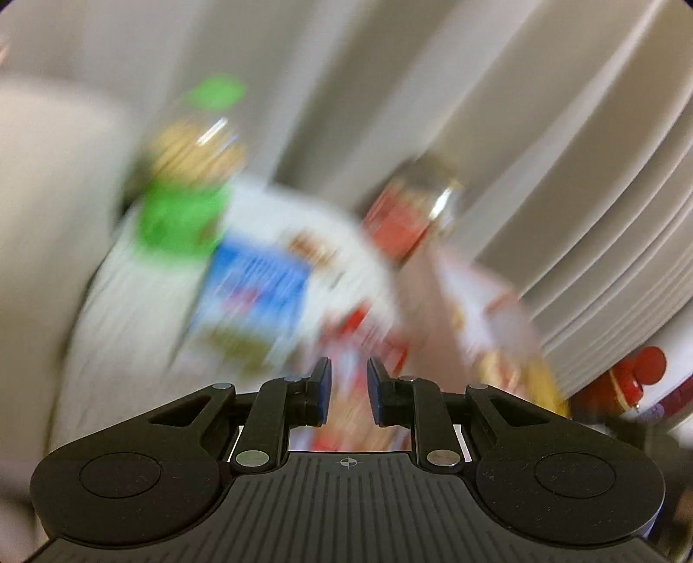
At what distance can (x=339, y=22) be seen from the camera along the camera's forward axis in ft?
0.850

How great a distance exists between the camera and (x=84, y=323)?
0.595 feet

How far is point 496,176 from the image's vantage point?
0.433m

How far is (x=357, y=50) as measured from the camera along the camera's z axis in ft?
0.979

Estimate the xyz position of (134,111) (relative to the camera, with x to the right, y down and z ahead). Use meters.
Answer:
(-0.254, -0.205, 0.271)

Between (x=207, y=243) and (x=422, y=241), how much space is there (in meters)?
0.269

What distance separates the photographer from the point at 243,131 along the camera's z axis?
1.131ft

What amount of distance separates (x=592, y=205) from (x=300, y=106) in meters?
0.473

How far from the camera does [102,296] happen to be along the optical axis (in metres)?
0.203

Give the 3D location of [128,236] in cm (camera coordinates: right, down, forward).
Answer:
(-21.0, -4.7, 24.7)

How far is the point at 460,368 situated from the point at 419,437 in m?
0.228

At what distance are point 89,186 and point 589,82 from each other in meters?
0.584

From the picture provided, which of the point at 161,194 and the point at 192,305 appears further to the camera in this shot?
the point at 192,305

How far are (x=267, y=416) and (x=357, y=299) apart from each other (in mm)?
292

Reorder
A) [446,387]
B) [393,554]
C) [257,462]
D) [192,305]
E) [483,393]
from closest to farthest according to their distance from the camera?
[393,554] → [257,462] → [483,393] → [192,305] → [446,387]

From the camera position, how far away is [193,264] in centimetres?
26.9

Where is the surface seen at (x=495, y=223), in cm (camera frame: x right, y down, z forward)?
(25.2, -11.1, 51.4)

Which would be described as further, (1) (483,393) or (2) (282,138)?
(2) (282,138)

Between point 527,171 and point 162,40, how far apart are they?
526 millimetres

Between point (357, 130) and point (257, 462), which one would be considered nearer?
point (257, 462)

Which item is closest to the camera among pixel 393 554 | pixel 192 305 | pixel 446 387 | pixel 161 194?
pixel 393 554

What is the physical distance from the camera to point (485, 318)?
50.1cm

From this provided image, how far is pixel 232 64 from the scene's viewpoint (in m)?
0.272
